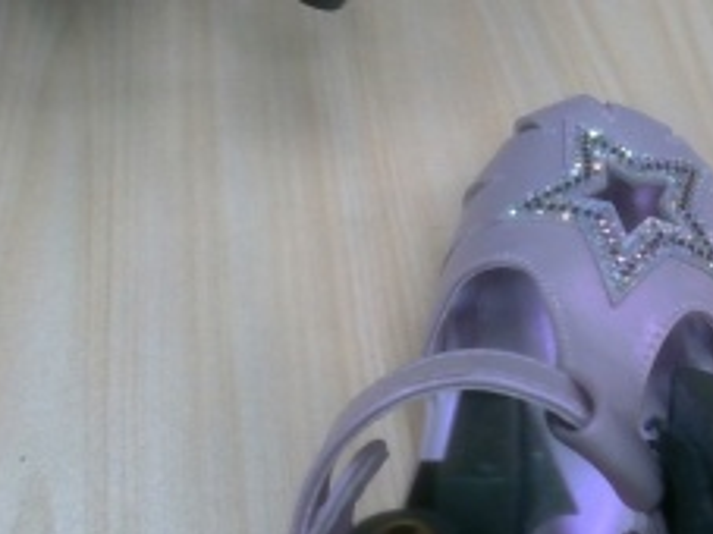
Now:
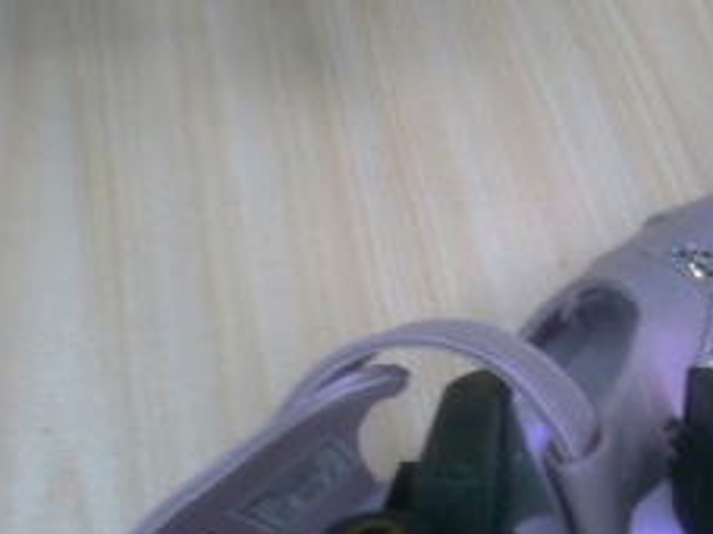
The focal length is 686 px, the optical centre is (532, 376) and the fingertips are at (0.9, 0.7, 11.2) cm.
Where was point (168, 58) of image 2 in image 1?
[174, 113]
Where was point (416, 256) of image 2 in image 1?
[394, 298]
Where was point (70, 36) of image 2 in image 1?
[88, 94]
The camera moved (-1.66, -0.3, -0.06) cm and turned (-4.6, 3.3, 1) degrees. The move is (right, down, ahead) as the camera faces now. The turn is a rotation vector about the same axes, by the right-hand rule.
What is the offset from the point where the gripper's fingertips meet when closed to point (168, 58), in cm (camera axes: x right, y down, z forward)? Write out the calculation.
In image 1: (174, 113)
Lens distortion: small
With the camera's turn undone = (174, 113) rotated by (4.6, -3.3, -1) degrees = (103, 45)
Disparity in x = 103 - 168 = -65 px
Pixels from centre = 103 - 532 = -429 px
Depth = (focal length · move right - pixels from centre · move ahead) / disparity = (686 · (-1.66) - (-429) · (-0.06)) / (-65) = (-1138.76 - 25.74) / (-65) = -1164.5 / (-65) = 17.9 cm
Right of the camera ≈ -9.6 cm
Down from the camera ≈ -8.5 cm
From the fingertips = (right, down, depth) - fingertips = (-9.6, -8.5, 17.9) - (0.9, 0.7, 11.2) = (-10.5, -9.2, 6.7) cm
If I closed now, would that point be between the fingertips? no
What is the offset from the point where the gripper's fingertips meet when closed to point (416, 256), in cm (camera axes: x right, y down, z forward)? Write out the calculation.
In image 1: (394, 298)
Lens distortion: small
With the camera's turn undone = (394, 298) rotated by (4.6, -3.3, -1) degrees = (348, 243)
Disparity in x = 348 - 416 = -68 px
Pixels from centre = 348 - 532 = -184 px
Depth = (focal length · move right - pixels from centre · move ahead) / disparity = (686 · (-1.66) - (-184) · (-0.06)) / (-68) = (-1138.76 - 11.04) / (-68) = -1149.8 / (-68) = 16.9 cm
Right of the camera = (x - centre x) · depth / focal length = (416 - 532) · 16.9 / 686 = -2.9 cm
Down from the camera = (y - centre y) · depth / focal length = (256 - 376) · 16.9 / 686 = -3.0 cm
From the fingertips = (right, down, depth) - fingertips = (-2.9, -3.0, 16.9) - (0.9, 0.7, 11.2) = (-3.8, -3.7, 5.7) cm
If I closed now, would that point be between the fingertips? no
